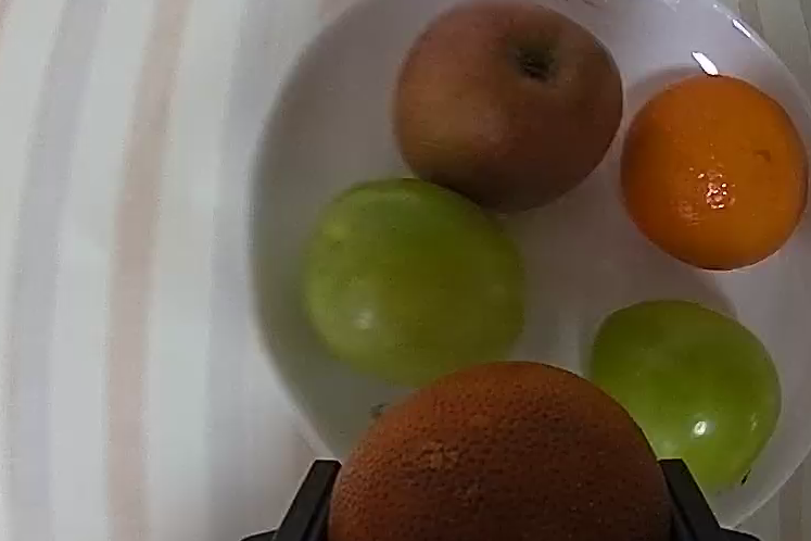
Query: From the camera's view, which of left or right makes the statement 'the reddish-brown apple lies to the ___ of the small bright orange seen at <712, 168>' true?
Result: left
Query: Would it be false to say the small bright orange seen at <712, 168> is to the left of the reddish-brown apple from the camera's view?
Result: yes
